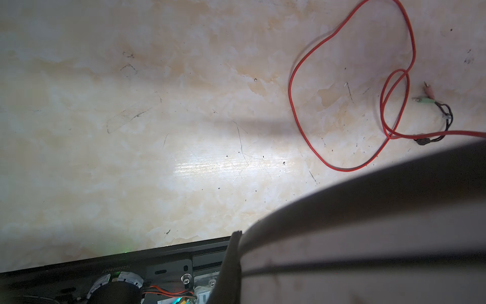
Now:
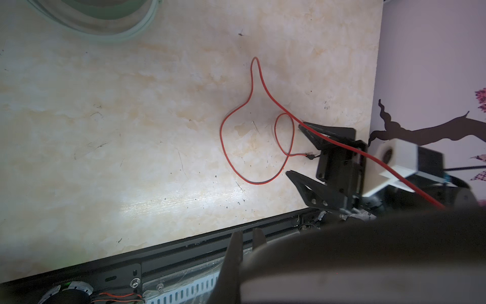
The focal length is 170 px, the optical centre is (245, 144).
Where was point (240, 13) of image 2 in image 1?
out of view
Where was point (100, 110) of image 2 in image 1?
[133, 61]
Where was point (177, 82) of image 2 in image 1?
[240, 13]
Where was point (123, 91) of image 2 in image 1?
[161, 30]
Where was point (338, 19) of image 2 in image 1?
out of view
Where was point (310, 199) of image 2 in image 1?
moved
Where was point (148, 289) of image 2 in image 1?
[200, 285]
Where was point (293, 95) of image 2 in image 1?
[418, 38]
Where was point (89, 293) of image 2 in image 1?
[139, 286]
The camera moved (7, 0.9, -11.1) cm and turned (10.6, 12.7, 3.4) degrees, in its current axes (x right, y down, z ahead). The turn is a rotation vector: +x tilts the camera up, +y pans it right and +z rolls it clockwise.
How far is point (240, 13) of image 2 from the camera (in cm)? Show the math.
Match in image 1: out of view, so can't triangulate
Estimated depth ≈ 36.5 cm
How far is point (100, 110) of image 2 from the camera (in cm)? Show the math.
Match in image 1: (133, 61)
Lens distortion: small, but non-square pixels can throw off triangulation
Estimated depth ≈ 27.2 cm
